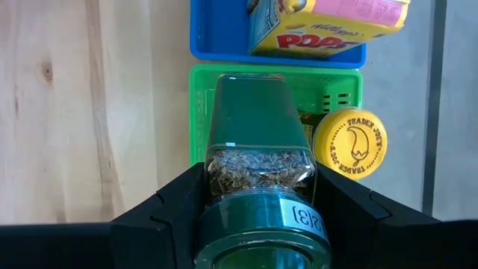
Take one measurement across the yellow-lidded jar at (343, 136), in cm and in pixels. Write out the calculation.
Actual size ≈ 5.1 cm
Edges: (318, 124), (384, 157)
Apparent size = √((384 − 318)² + (157 − 124)²) = 74 px
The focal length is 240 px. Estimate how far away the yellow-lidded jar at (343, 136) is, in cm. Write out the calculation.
Distance from the camera = focal length × actual size ÷ apparent size = 240 × 5.1 ÷ 74 = 16.5 cm
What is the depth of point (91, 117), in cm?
22.9
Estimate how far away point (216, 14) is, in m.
0.240
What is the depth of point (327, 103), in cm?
25.3
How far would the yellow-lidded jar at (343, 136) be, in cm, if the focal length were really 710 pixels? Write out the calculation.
Distance from the camera = focal length × actual size ÷ apparent size = 710 × 5.1 ÷ 74 = 48.9 cm
